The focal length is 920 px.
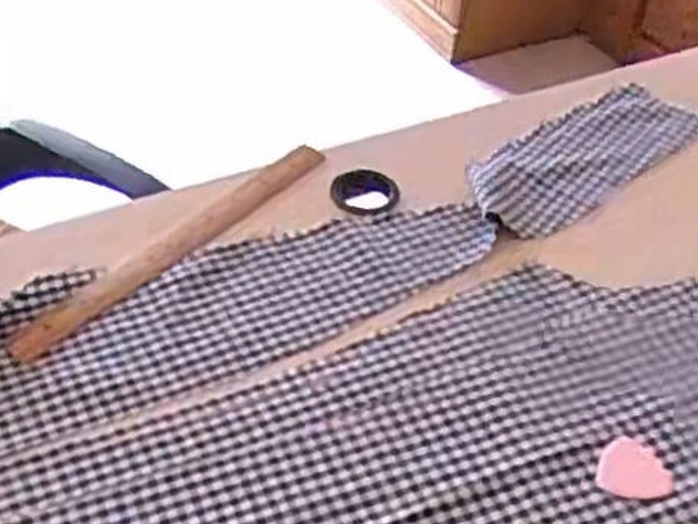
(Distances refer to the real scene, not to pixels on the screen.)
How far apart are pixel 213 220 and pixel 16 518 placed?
0.959ft

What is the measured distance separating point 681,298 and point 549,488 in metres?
0.214

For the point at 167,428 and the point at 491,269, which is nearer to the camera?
the point at 167,428

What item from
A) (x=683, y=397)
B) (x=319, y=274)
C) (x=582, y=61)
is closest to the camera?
(x=683, y=397)

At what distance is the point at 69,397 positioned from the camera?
2.010ft

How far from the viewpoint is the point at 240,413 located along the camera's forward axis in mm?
615

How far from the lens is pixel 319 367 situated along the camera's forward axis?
2.119 ft

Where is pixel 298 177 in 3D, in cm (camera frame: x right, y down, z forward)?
(-4.3, -7.1, 78.3)

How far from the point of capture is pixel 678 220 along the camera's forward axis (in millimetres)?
814

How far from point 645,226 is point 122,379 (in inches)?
18.18

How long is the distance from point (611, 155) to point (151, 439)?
490mm

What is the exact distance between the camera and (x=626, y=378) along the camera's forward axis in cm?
65.7

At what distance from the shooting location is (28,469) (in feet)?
1.874

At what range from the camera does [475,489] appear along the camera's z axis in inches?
22.83

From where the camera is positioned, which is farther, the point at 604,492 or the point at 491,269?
the point at 491,269

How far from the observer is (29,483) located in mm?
565

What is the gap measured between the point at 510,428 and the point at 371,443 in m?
0.095

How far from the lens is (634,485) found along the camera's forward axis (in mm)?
592

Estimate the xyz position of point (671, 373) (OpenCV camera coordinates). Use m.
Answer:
(0.228, 0.079, 0.664)

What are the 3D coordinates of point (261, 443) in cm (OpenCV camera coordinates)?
(-5.7, 11.9, 59.6)

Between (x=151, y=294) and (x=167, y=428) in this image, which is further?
(x=151, y=294)

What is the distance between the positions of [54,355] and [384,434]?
238mm

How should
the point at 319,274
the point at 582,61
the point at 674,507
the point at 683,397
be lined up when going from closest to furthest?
the point at 674,507 < the point at 683,397 < the point at 319,274 < the point at 582,61
